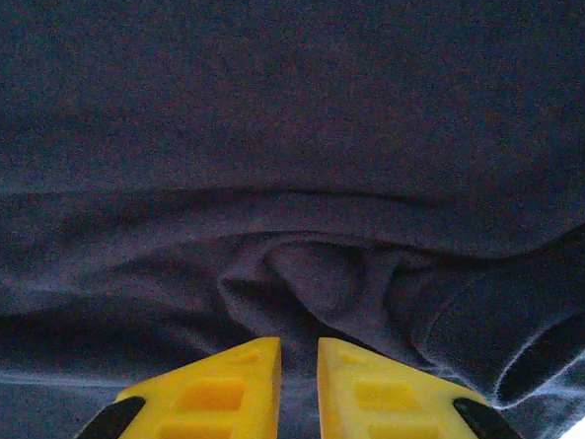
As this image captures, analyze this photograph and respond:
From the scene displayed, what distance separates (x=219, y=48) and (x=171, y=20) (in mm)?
17

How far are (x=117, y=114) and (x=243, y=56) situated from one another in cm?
4.9

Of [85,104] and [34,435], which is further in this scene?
[34,435]

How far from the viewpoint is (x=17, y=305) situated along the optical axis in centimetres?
16.8

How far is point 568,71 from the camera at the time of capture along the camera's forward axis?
0.117m

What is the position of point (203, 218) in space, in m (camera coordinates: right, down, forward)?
(-0.032, 0.000, 0.140)

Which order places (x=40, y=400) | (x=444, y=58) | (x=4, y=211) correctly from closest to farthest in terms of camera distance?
(x=444, y=58), (x=4, y=211), (x=40, y=400)

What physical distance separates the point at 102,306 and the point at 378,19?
0.152 metres

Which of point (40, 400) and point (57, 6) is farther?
point (40, 400)

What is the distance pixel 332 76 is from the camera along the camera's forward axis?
0.124 meters

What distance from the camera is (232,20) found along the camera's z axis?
0.120 metres

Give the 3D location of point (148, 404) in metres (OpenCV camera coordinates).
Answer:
(-0.023, 0.030, 0.062)

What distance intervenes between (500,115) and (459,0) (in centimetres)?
3.8

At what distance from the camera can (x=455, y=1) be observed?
0.111 m

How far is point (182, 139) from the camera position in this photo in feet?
0.452

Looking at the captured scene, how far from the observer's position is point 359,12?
11.5 centimetres

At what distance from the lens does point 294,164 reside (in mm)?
138

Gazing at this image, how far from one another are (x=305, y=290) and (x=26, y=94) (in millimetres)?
119

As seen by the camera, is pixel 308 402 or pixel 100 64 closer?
pixel 100 64

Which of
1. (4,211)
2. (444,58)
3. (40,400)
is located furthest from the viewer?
(40,400)

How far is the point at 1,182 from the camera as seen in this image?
0.145 metres

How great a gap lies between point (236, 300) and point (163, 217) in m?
0.041

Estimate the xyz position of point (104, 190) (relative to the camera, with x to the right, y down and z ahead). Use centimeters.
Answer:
(-7.1, -1.1, 14.5)
